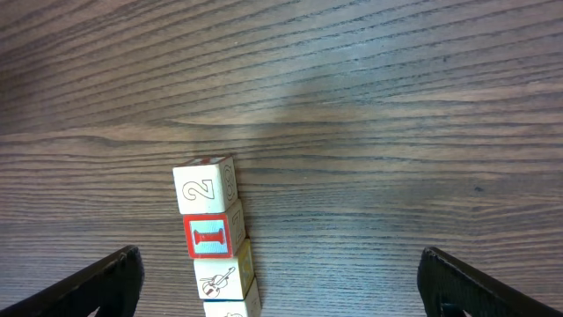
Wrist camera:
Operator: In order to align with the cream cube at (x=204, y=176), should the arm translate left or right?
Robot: left
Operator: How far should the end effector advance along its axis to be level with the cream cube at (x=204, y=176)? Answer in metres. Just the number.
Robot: 0.080
